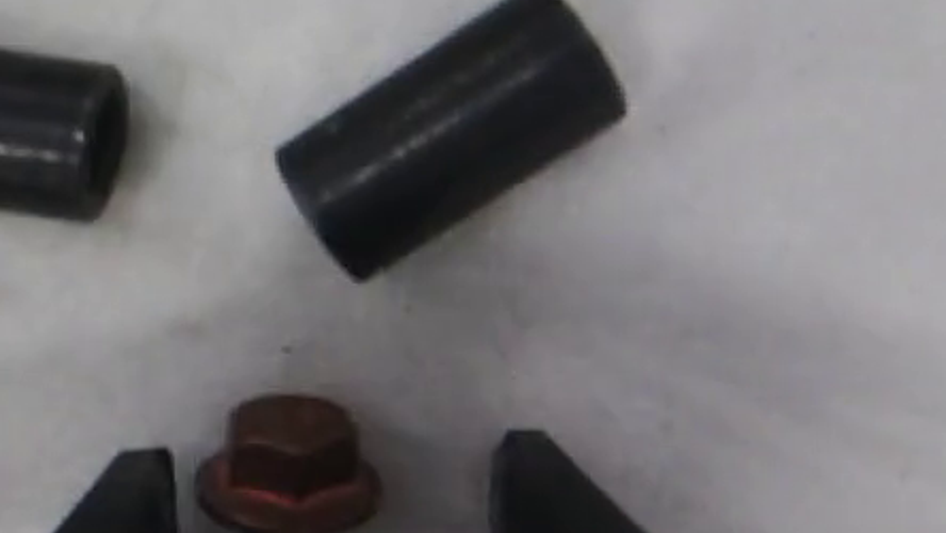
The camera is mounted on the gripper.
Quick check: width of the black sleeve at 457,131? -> The black sleeve at 457,131 measures 0.7 inches across.
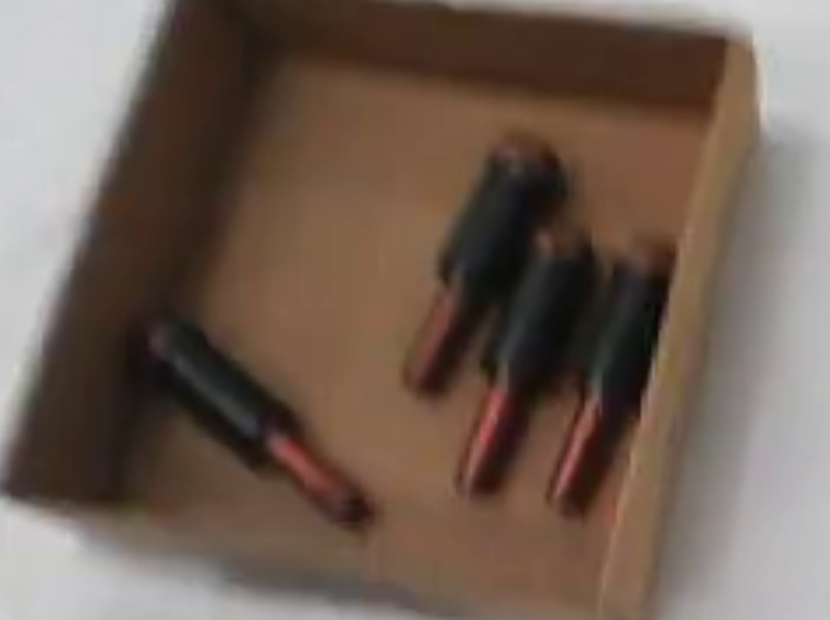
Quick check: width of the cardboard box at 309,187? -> The cardboard box at 309,187 measures 5.9 inches across.
